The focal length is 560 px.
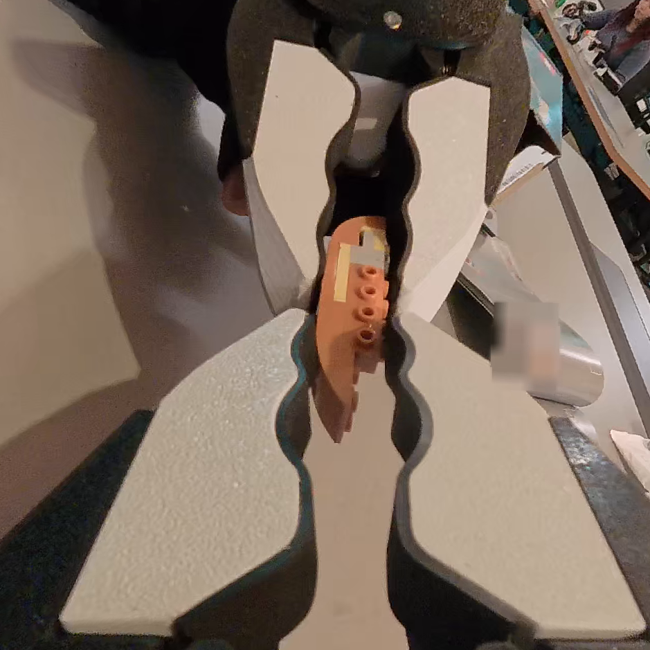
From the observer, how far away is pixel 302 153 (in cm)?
16.4

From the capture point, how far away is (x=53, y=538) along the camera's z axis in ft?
0.238

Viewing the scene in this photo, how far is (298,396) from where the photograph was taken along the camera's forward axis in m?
0.100

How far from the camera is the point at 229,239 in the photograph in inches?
10.72

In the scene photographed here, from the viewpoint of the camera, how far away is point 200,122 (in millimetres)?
304

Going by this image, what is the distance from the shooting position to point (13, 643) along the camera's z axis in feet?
0.198

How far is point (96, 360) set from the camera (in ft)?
0.647

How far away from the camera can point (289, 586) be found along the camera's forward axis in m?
0.069

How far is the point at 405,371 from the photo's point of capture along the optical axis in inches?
4.13
